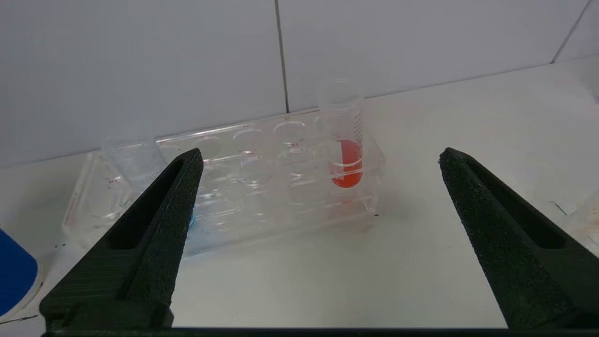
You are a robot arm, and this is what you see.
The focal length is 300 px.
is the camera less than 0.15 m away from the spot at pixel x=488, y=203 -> yes
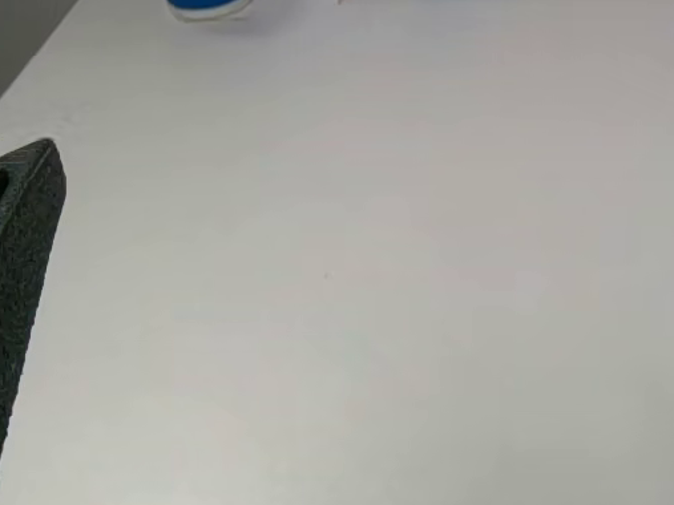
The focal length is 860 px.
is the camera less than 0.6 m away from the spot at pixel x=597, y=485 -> yes
